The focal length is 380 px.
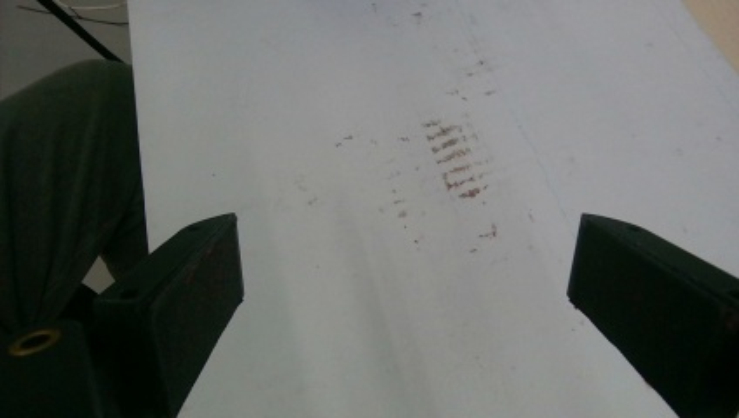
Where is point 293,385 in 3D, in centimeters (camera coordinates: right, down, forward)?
(-4.8, 11.4, 24.2)

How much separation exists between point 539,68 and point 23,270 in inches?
21.45

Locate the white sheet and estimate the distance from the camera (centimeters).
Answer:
(349, 216), 28.0 centimeters

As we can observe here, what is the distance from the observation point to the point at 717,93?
32.1 cm

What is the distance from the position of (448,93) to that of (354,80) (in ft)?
0.263

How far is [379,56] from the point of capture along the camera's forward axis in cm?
33.1

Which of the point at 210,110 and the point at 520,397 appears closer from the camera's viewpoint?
the point at 520,397

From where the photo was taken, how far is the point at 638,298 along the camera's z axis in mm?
76

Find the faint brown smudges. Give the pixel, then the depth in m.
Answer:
[454,157], 0.297 m

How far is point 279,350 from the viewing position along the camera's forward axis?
0.249 metres

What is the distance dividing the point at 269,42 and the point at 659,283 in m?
0.343

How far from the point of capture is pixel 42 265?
404 millimetres

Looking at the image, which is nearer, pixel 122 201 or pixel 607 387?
pixel 607 387

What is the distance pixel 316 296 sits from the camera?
0.261m

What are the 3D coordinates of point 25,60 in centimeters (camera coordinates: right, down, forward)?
(-106.6, -46.0, 117.0)

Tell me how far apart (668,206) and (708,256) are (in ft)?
0.141

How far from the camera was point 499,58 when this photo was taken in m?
0.331

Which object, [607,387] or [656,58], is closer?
[607,387]

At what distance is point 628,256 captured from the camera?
79mm
